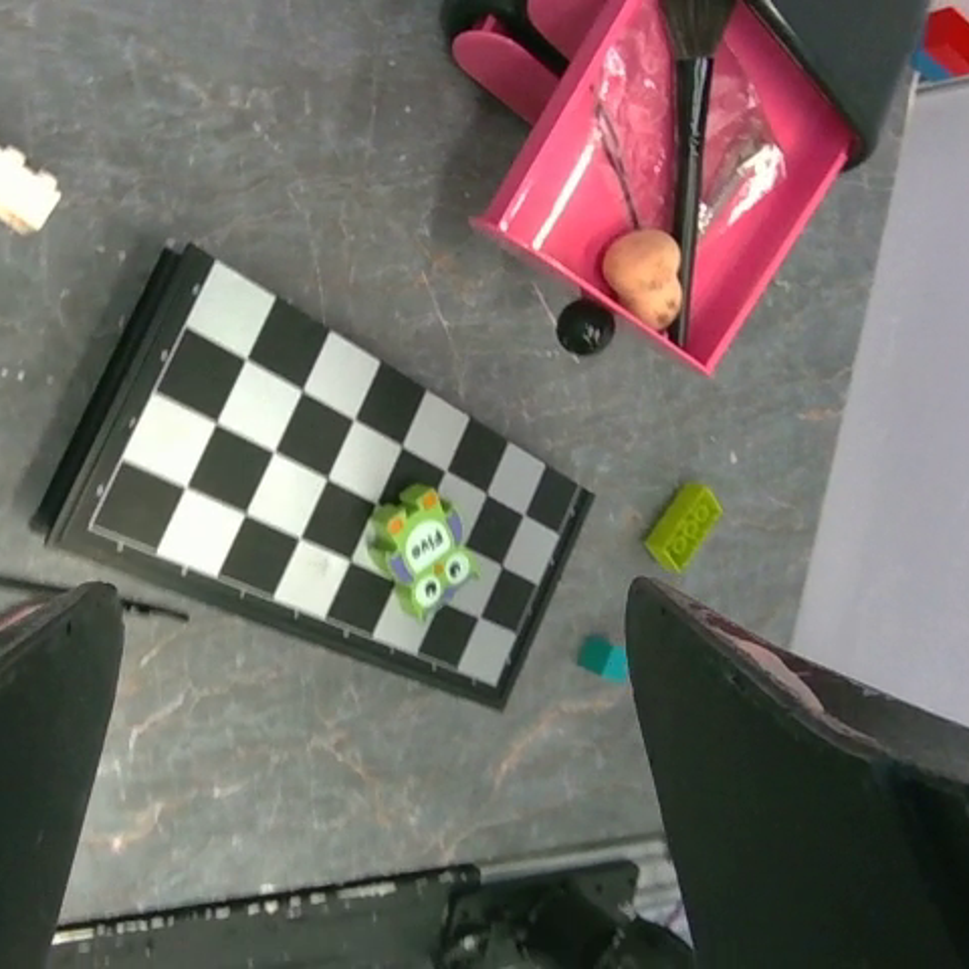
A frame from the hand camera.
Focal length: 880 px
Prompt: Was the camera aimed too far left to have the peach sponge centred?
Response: yes

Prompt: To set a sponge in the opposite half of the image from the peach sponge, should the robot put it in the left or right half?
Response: left

